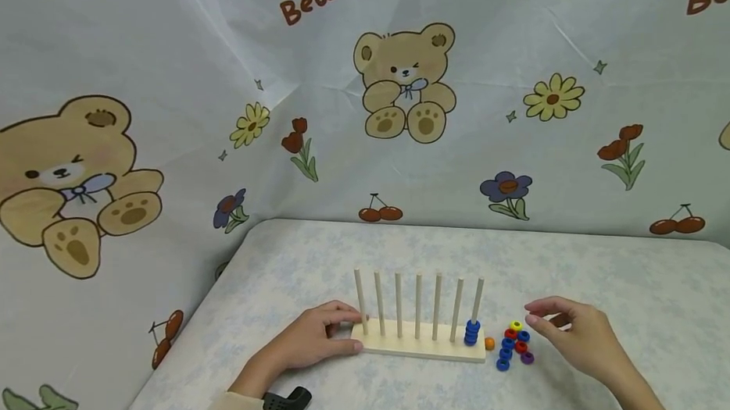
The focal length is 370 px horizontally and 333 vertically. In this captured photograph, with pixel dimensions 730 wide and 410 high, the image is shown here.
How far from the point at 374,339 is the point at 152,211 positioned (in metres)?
0.38

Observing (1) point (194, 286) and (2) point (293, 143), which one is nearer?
(1) point (194, 286)

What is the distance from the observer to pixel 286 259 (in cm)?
76.6

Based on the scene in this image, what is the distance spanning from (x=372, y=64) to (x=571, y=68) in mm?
300

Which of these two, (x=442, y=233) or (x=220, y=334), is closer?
(x=220, y=334)

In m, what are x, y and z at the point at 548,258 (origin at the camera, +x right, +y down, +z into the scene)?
(0.362, 0.117, 0.688)

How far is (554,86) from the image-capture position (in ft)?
1.78

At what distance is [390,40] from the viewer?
54.9cm

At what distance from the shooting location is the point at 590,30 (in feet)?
1.60

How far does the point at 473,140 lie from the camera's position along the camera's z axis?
65.0 cm

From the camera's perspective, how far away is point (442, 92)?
62.1cm

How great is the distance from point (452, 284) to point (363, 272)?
0.18 metres

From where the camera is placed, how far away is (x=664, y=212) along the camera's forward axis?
26.90 inches

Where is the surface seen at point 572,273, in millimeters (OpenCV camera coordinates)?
(390, 144, 650)

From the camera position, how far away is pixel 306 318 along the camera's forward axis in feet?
1.86

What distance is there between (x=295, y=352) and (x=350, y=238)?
32.7 cm

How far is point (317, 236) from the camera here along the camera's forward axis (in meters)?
0.81

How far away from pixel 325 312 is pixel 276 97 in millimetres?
399

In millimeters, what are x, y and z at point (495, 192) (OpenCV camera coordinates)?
(261, -27, 710)

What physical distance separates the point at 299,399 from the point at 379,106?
0.51 meters

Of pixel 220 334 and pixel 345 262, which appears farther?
pixel 345 262
